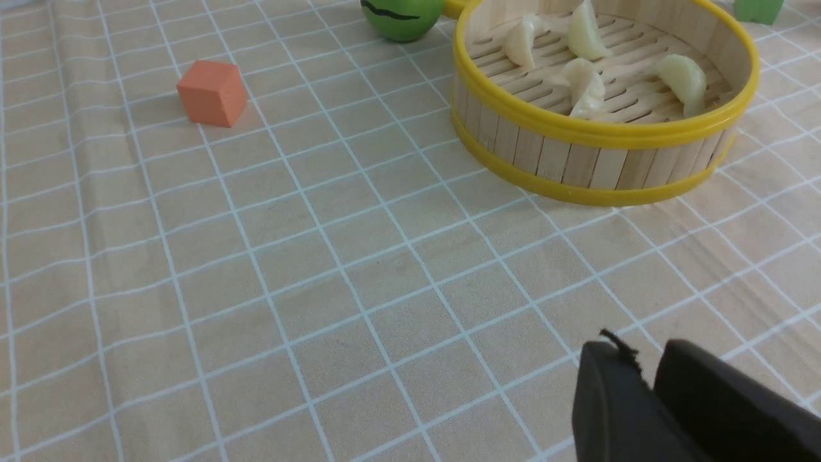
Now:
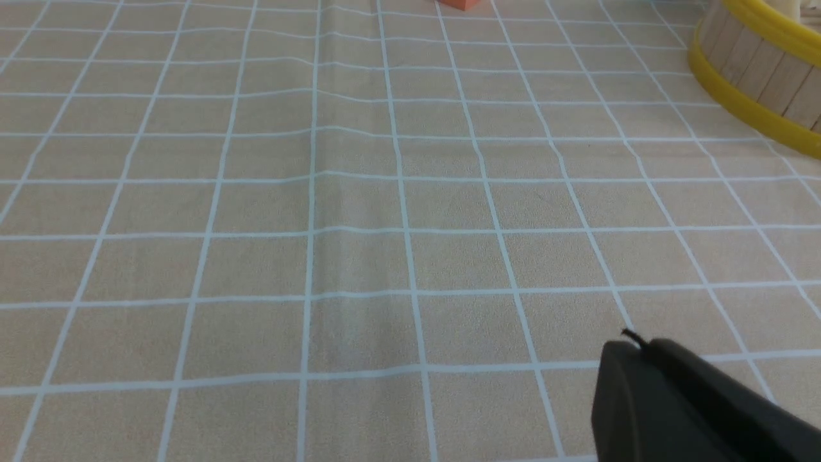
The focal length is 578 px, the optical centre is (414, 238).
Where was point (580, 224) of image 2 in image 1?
[383, 363]
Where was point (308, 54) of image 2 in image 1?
[77, 247]
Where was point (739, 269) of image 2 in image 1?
[524, 359]
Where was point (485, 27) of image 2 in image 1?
[255, 145]
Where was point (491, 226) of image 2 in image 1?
[302, 399]
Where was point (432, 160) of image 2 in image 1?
[231, 340]
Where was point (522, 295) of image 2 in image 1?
out of view
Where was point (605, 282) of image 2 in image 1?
[414, 424]
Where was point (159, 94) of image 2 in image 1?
out of view
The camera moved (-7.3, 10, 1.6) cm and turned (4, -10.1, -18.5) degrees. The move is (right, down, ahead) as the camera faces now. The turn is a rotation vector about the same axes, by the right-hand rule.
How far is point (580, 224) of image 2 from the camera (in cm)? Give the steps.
Match in image 1: (383, 363)
Lens distortion: small
Without the rotation = (383, 363) rotated by (-4, 10.1, 18.5) degrees = (438, 405)
Disparity in y = 405 - 224 = 181 px
Pixels from centre = 405 - 238 = 167 px
Depth = (focal length · move down - pixels from centre · move ahead) / disparity = (578 · 10 - 167 · 1.6) / 181 = (5780 - 267.2) / 181 = 5512.8 / 181 = 30.5 cm
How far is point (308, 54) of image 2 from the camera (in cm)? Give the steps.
Match in image 1: (77, 247)
Lens distortion: small
Without the rotation = (77, 247) rotated by (-4, 10.1, 18.5) degrees = (208, 201)
Disparity in y = 201 - 54 = 147 px
Pixels from centre = 201 - 238 = -37 px
Depth = (focal length · move down - pixels from centre · move ahead) / disparity = (578 · 10 - (-37) · 1.6) / 147 = (5780 - (-59.2)) / 147 = 5839.2 / 147 = 39.7 cm
